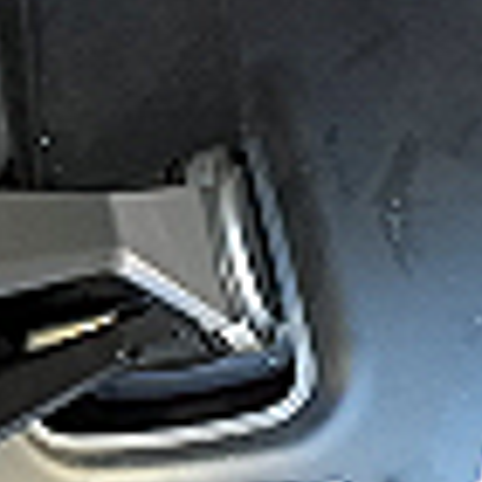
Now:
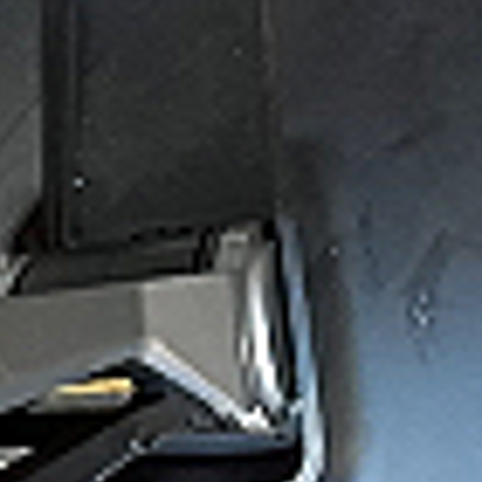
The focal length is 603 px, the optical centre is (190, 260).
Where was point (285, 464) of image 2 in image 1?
[278, 385]
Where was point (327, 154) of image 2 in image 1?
[286, 75]
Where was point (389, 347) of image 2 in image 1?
[366, 256]
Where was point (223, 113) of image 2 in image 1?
[181, 51]
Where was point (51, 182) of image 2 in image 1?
[18, 145]
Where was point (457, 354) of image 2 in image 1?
[433, 253]
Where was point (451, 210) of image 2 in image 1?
[412, 113]
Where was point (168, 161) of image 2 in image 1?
[132, 107]
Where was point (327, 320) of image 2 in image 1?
[303, 238]
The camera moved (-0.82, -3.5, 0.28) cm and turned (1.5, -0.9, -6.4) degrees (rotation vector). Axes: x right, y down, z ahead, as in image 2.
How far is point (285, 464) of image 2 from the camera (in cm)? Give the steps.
In image 1: (278, 385)
Lens distortion: small
Corrected for the turn = (278, 385) rotated by (-1.5, 0.9, 6.4) degrees = (273, 411)
Parallax in y = 411 - 464 = -53 px
Pixels from centre = 411 - 260 = 151 px
Depth = (focal length * move down - pixels from centre * move ahead) / parallax = (603 * (-3.5) - 151 * 0.28) / (-53) = (-2110.5 - 42.28) / (-53) = -2152.78 / (-53) = 40.6 cm
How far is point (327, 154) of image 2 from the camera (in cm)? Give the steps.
In image 1: (286, 75)
Lens distortion: small
Corrected for the turn = (286, 75) rotated by (-1.5, 0.9, 6.4) degrees = (314, 104)
Parallax in y = 104 - 154 = -50 px
Pixels from centre = 104 - 260 = -156 px
Depth = (focal length * move down - pixels from centre * move ahead) / parallax = (603 * (-3.5) - (-156) * 0.28) / (-50) = (-2110.5 - (-43.68)) / (-50) = -2066.82 / (-50) = 41.3 cm
